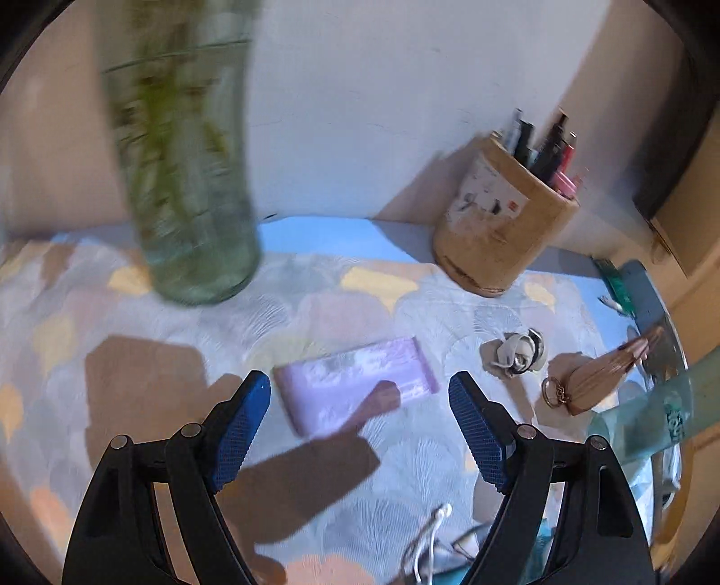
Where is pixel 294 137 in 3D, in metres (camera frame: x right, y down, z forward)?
(-0.046, -0.119, 0.174)

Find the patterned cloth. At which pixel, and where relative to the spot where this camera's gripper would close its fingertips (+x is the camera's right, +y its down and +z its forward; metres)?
[135,324], offset (-0.144, -0.019, 0.007)

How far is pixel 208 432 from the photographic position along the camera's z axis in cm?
6.9

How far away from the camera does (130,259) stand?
0.164m

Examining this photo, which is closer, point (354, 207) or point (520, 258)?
point (520, 258)

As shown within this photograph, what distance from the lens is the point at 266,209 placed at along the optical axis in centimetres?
22.4

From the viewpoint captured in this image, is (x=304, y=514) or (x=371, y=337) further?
(x=371, y=337)

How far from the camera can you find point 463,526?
4.69 inches

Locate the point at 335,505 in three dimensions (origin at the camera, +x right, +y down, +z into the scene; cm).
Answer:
(-1.1, 10.8, 11.7)

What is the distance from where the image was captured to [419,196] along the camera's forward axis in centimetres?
24.3

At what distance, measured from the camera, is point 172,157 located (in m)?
0.107

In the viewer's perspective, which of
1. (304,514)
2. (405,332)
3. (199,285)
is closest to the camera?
(304,514)

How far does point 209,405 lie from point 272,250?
0.125 meters

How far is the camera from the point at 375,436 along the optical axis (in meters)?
0.144

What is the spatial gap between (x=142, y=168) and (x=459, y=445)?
24.6 centimetres

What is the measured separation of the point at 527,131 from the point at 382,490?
27.0 centimetres

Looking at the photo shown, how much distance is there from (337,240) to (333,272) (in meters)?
0.043

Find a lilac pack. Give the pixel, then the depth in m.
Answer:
(356, 392), 0.138 m

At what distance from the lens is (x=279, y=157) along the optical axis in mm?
186
